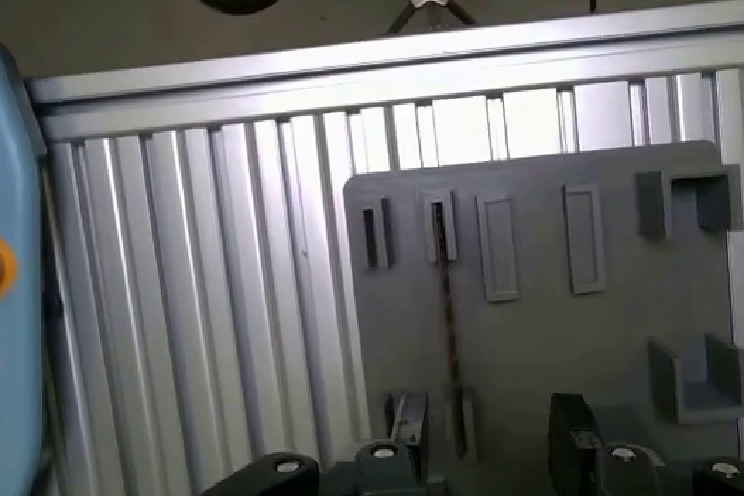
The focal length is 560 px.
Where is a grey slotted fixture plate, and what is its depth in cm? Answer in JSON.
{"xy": [589, 269], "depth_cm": 29.9}
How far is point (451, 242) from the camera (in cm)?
28.5
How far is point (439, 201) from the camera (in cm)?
28.3
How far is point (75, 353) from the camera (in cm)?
32.2
